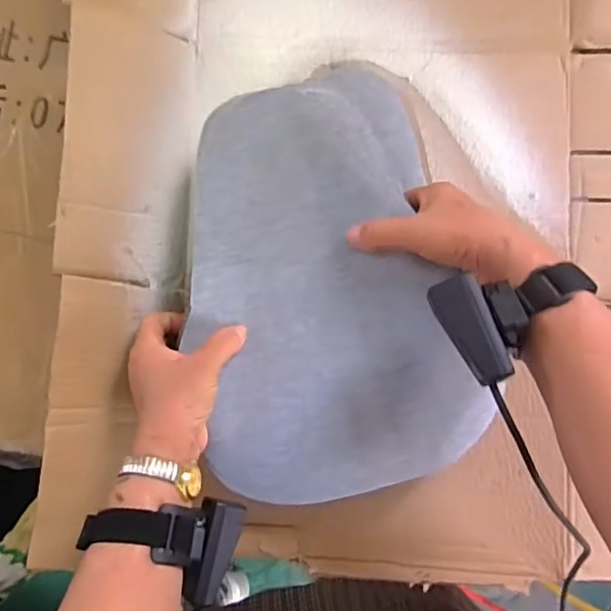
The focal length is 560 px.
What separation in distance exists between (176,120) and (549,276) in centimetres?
35.6

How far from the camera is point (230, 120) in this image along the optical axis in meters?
0.47

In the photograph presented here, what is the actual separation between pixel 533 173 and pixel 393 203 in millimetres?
177

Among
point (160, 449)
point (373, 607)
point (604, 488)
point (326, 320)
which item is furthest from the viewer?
point (373, 607)

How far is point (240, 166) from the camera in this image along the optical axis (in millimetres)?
460

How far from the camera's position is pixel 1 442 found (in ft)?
1.74

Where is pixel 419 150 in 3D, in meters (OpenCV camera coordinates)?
(0.108, -0.147, 0.533)

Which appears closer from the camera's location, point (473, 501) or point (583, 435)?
point (583, 435)

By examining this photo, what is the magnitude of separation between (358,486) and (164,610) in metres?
0.17

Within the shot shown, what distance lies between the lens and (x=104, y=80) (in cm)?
47.4

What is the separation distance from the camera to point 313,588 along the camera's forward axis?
787 millimetres

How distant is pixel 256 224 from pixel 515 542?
0.36 meters

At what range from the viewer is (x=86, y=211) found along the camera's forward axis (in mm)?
463

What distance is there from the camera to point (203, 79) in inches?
21.12

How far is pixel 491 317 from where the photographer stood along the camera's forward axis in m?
0.35

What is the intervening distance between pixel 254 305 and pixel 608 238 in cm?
33.2

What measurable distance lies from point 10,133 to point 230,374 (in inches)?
12.85

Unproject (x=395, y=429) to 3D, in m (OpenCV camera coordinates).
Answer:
(0.069, 0.096, 0.442)

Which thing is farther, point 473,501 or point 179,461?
point 473,501

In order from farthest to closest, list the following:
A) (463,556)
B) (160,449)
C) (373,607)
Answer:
(373,607)
(463,556)
(160,449)

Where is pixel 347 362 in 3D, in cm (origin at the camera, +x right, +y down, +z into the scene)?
(3.3, 4.5, 45.3)

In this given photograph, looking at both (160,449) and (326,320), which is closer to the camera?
(160,449)

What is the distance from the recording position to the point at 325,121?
1.498 feet
